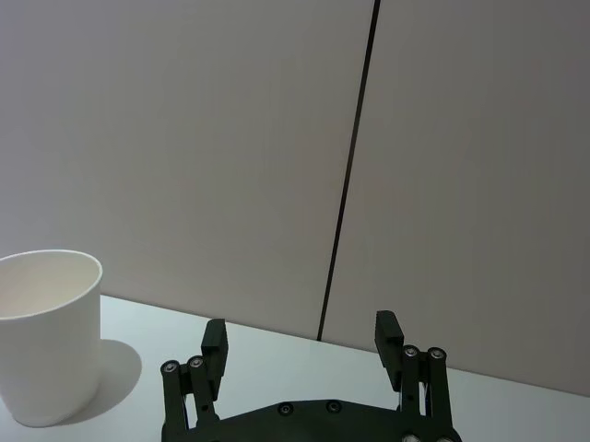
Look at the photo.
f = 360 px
Comparing the surface at (378, 150) with the surface at (64, 347), the object at greater depth is the surface at (378, 150).
The range from the camera to the cup located at (45, 336) is 24 cm.
The z-distance from the camera to the surface at (138, 262) is 40 cm.
The z-distance from the camera to the surface at (211, 61) is 31 cm.
In the real scene, the cup located at (45, 336) and the surface at (236, 314) are separated by 20 cm, point to point.
From the viewpoint of this photo, the surface at (498, 74) is 27 cm away.
The camera's distance to the surface at (217, 308) comes out to 41 cm.
The camera's distance to the surface at (236, 314) comes out to 40 cm.
